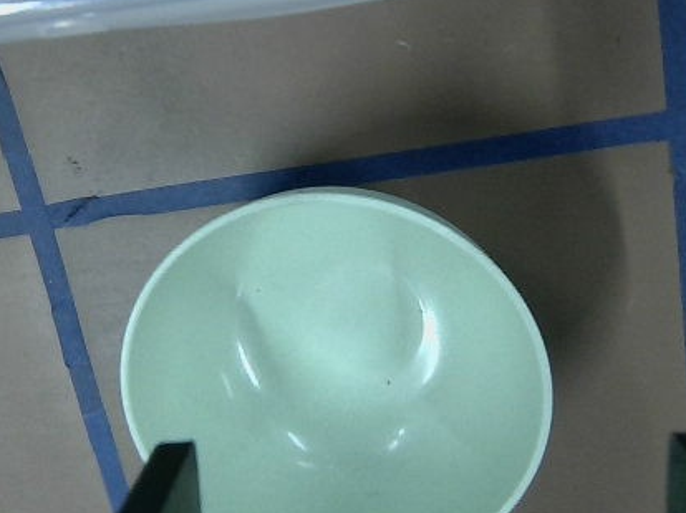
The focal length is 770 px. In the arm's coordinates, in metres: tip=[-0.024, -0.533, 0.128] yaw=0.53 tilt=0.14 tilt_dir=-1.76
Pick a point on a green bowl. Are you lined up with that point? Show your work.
Green bowl: pixel (347, 359)
Going straight down, the gripper lands at: (434, 273)
Error right in the image ≈ -0.034 m
Error up in the image ≈ -0.040 m
Image right, in the arm's axes = (cos(yaw), sin(yaw)) = (cos(0.53), sin(0.53)) = (0.863, 0.506)
Image up, in the arm's axes = (-sin(yaw), cos(yaw)) = (-0.506, 0.863)
Move = error right × image right + error up × image up = -0.034 × (0.863, 0.506) + (-0.040) × (-0.506, 0.863) = (-0.009, -0.052) m
Goal = tip + move = (-0.024, -0.533) + (-0.009, -0.052) = (-0.033, -0.585) m
Distance to move = √((-0.009)² + (-0.052)²) = 0.053 m
Lined up (within 0.02 m)? 0.053 ≥ 0.02, so no
